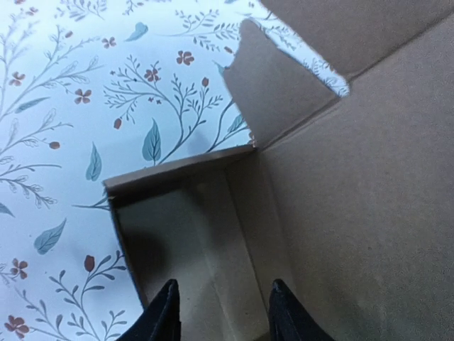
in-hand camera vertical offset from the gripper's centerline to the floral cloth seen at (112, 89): up 0.071 m
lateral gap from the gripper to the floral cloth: left 0.087 m
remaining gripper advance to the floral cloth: 0.113 m
